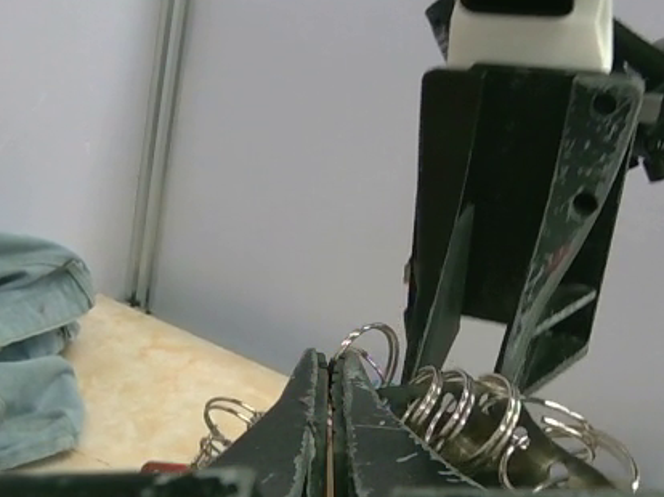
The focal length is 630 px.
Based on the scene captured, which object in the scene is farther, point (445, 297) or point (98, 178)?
point (98, 178)

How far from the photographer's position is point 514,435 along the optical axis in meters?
0.13

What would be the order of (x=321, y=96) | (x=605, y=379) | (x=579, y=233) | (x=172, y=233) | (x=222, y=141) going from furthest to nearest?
(x=172, y=233), (x=222, y=141), (x=321, y=96), (x=605, y=379), (x=579, y=233)

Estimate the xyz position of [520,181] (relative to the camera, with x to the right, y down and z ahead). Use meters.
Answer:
(0.067, -0.023, 0.224)

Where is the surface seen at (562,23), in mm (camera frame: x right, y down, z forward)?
(79, -77, 220)

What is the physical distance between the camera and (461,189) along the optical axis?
220mm

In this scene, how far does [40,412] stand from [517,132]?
1.646 ft

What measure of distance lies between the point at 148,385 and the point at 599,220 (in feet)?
1.84

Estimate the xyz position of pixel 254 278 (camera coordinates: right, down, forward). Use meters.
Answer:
(-0.106, 0.041, 0.857)

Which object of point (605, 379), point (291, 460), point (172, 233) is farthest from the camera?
point (172, 233)

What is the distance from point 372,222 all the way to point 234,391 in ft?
0.86

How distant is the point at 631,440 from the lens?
0.68 meters

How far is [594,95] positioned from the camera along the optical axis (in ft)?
0.68

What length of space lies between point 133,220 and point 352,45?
1.302 ft

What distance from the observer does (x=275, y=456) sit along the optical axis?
0.274ft

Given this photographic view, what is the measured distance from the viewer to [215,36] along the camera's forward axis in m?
0.82

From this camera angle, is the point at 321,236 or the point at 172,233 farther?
the point at 172,233

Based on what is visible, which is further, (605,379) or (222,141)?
(222,141)

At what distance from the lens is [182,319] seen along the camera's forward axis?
92.2 cm

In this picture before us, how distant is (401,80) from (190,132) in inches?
12.02

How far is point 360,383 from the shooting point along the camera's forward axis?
118mm

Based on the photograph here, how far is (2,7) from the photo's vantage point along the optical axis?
0.63 meters

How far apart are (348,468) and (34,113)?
0.73 meters
